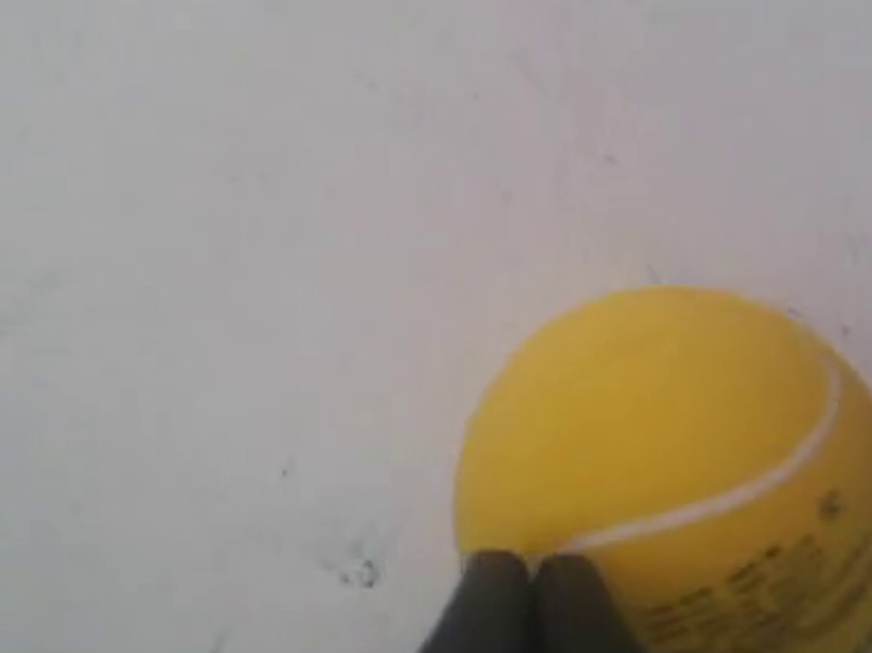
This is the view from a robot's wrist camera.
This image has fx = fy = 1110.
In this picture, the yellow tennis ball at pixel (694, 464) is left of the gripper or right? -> Right, judging by the image.
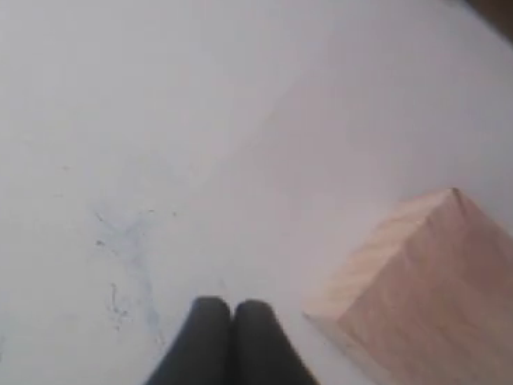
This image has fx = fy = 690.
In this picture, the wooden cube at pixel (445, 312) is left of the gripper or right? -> Right, judging by the image.
